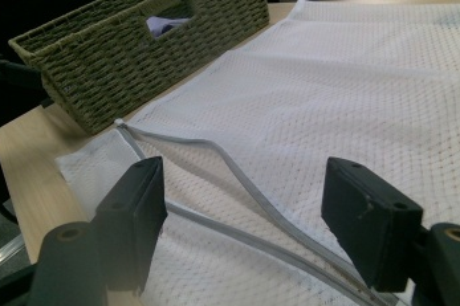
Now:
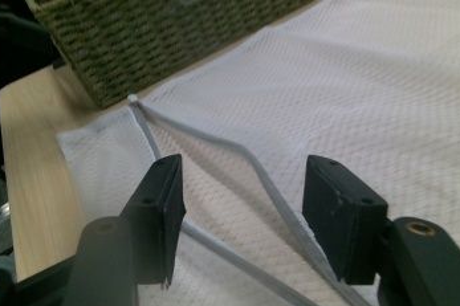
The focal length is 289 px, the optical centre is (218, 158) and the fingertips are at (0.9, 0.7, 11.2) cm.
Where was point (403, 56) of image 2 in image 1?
[338, 61]
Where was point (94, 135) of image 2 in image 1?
[88, 156]
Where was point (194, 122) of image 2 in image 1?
[173, 133]
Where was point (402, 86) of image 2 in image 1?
[337, 84]
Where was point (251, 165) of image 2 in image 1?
[222, 160]
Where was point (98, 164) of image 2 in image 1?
[95, 179]
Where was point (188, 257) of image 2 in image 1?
[178, 233]
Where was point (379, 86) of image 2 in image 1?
[321, 87]
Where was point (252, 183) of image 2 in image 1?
[225, 173]
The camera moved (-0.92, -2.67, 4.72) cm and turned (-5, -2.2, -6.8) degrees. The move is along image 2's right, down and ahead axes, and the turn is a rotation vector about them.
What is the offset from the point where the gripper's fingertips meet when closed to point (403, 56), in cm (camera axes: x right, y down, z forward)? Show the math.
In image 1: (338, 61)
Lens distortion: small
Without the rotation = (338, 61) rotated by (5, 2.2, 6.8) degrees = (368, 47)
Parallax in x = 368 - 403 = -35 px
Pixels from centre = 368 - 218 = 150 px
Depth = (focal length * move right - pixels from centre * move ahead) / parallax = (289 * (-0.92) - 150 * 4.72) / (-35) = (-265.88 - 708) / (-35) = -973.88 / (-35) = 27.8 cm
Right of the camera: about 18.0 cm
Down from the camera: about -9.9 cm
From the fingertips = (right, down, depth) - fingertips = (18.0, -9.9, 27.8) - (0.9, 0.7, 11.2) = (17.1, -10.6, 16.6) cm
Between the fingers? no
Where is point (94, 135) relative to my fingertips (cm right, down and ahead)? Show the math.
In image 1: (88, 156)
Lens distortion: small
Without the rotation = (88, 156) rotated by (5, 2.2, 6.8) degrees = (103, 116)
Parallax in y = 116 - 135 = -19 px
Pixels from centre = 116 - 158 = -42 px
Depth = (focal length * move down - pixels from centre * move ahead) / parallax = (289 * (-2.67) - (-42) * 4.72) / (-19) = (-771.63 - (-198.24)) / (-19) = -573.39 / (-19) = 30.2 cm
Right of the camera = (x - centre x) * depth / focal length = (94 - 218) * 30.2 / 289 = -13.0 cm
Down from the camera = (y - centre y) * depth / focal length = (135 - 158) * 30.2 / 289 = -2.4 cm
From the fingertips = (right, down, depth) - fingertips = (-13.0, -2.4, 30.2) - (0.9, 0.7, 11.2) = (-13.9, -3.1, 19.0) cm
Between the fingers? no
